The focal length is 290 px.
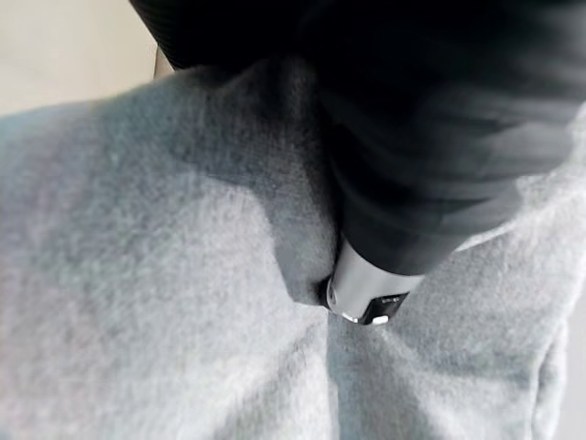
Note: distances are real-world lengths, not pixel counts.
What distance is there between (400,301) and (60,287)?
8.3 centimetres

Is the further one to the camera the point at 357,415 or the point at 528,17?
the point at 357,415

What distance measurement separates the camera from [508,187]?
0.06m

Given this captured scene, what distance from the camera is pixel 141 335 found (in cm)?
6.9

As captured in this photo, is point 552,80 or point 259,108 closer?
point 552,80

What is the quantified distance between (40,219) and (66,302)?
0.064 feet

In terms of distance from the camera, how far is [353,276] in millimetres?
74

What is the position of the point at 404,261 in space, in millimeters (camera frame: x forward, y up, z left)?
(71, -6, -26)

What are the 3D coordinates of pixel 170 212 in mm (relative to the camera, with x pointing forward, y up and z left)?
(71, 6, 32)

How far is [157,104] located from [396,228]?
0.07 metres

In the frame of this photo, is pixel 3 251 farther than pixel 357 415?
No

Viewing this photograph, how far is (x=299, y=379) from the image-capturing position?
87 millimetres

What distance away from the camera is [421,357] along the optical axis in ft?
0.32

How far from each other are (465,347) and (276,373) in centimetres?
6.2

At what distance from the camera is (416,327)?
0.315 ft

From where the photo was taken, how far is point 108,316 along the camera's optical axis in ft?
0.22

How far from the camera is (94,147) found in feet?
0.23
